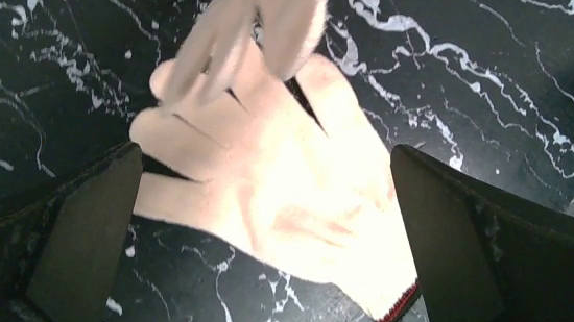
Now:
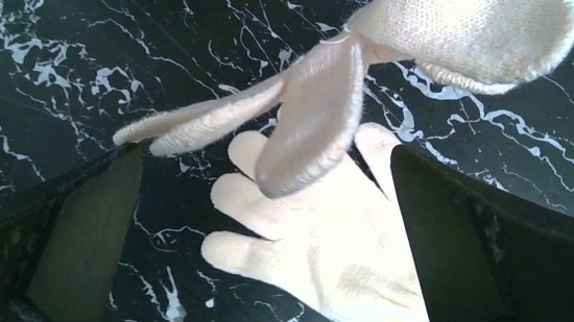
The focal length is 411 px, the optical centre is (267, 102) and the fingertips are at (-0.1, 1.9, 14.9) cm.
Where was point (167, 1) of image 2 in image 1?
out of view
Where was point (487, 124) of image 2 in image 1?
[432, 58]
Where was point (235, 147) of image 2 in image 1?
[157, 78]
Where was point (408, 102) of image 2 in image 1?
[353, 32]
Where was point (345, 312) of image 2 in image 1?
[279, 254]
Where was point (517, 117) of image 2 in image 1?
[461, 51]
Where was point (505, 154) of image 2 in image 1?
[447, 90]
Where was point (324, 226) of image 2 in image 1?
[258, 166]
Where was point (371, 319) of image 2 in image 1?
[305, 260]
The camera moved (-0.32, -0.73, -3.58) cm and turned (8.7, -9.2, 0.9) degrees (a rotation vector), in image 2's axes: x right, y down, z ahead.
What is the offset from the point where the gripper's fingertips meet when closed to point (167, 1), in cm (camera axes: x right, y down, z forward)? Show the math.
Match in image 1: out of view, so can't triangulate
Estimated depth ~ 35.9 cm
Right of the camera = (x - centre x) * depth / focal length = (167 - 267) * 35.9 / 411 = -8.7 cm
Down from the camera = (y - centre y) * depth / focal length = (1 - 102) * 35.9 / 411 = -8.8 cm
Offset = (right, down, depth) - fingertips = (-8.7, -8.8, 35.9) - (-0.1, 1.9, 14.9) = (-8.6, -10.7, 21.0) cm
Is that point where the fingertips would close? no
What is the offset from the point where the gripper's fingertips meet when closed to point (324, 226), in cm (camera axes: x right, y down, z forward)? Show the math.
Match in image 1: (258, 166)
Lens distortion: small
Corrected for the turn = (258, 166) rotated by (-8.7, 9.2, -0.9) degrees = (327, 233)
Parallax in y = 233 - 226 = 7 px, too small to triangulate
Estimated depth ~ 28.4 cm
Right of the camera = (x - centre x) * depth / focal length = (324 - 267) * 28.4 / 411 = 3.9 cm
Down from the camera = (y - centre y) * depth / focal length = (226 - 102) * 28.4 / 411 = 8.6 cm
Offset = (right, down, depth) - fingertips = (3.9, 8.6, 28.4) - (-0.1, 1.9, 14.9) = (4.0, 6.7, 13.5) cm
Is that point where the fingertips would close? no
